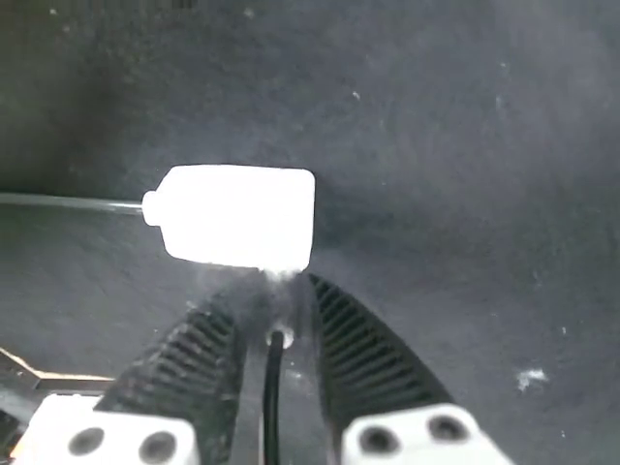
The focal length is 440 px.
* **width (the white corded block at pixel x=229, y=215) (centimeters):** 3.2
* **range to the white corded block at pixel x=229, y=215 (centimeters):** 13.1
